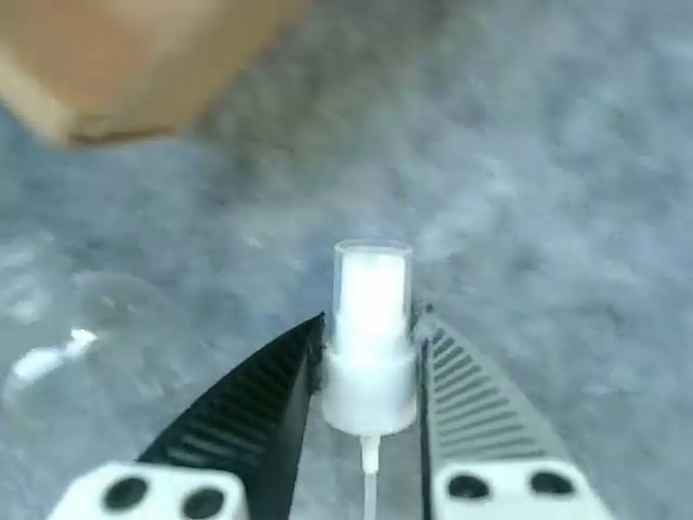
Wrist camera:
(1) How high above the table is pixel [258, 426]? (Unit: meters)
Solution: 0.037 m
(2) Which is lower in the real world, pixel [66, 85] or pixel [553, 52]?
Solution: Pixel [553, 52]
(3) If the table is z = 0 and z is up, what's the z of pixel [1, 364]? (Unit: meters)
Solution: 0.000 m
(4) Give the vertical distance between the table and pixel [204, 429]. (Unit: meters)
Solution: 0.039 m
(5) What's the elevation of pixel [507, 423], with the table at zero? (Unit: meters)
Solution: 0.034 m
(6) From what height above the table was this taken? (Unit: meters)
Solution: 0.111 m
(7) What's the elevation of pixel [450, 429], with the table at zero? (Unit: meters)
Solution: 0.035 m
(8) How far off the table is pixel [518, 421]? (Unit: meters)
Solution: 0.034 m
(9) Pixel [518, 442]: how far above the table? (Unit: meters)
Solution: 0.039 m
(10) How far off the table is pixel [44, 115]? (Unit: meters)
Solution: 0.041 m
